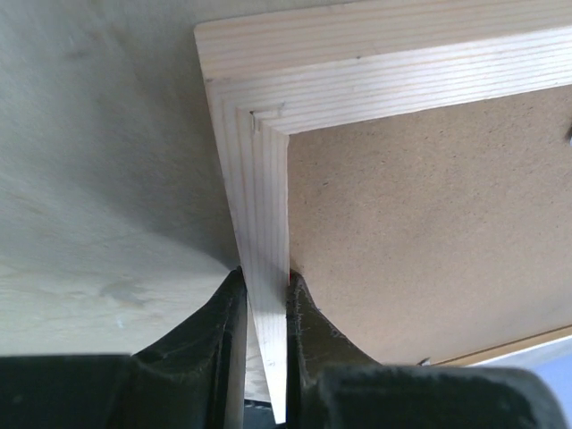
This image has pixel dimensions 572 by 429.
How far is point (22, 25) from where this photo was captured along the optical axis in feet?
0.229

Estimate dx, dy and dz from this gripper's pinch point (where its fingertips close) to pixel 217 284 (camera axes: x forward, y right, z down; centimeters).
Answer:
(1.0, -2.2, 0.3)

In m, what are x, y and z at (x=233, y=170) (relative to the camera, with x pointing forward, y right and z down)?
(0.091, -0.012, -0.010)

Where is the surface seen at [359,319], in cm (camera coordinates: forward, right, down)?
(19.6, 3.8, 5.4)

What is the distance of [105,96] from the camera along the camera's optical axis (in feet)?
0.276

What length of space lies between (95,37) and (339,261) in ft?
0.342

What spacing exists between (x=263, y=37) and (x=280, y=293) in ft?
0.302

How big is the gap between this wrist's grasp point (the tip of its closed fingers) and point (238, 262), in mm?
14

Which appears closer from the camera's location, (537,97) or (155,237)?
(537,97)

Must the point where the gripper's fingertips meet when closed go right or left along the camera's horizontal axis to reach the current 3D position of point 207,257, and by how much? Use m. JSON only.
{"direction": "left", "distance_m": 0.022}

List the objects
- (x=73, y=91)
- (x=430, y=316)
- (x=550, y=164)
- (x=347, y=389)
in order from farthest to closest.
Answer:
(x=430, y=316)
(x=550, y=164)
(x=73, y=91)
(x=347, y=389)

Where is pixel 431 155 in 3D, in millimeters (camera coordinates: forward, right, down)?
(108, 41, -17)

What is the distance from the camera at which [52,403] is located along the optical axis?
0.030 m

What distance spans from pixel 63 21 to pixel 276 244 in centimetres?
7.6

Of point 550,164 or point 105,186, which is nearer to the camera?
point 105,186

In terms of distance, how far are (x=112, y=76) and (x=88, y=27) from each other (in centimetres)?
1.0

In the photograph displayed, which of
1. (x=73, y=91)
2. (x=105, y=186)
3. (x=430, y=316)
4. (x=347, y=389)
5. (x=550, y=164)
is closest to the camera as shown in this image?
(x=347, y=389)

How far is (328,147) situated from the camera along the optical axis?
0.319ft

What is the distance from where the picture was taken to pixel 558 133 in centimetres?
11.2

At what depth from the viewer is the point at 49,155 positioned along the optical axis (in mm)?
92

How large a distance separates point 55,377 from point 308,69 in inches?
2.52

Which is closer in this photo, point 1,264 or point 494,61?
point 494,61

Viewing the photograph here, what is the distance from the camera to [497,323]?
260 millimetres

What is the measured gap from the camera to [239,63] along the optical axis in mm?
74

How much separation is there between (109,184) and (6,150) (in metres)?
0.024

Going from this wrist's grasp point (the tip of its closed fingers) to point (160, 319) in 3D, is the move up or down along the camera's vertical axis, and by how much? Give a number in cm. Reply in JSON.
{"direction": "down", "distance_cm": 2.1}

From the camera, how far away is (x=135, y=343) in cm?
18.1
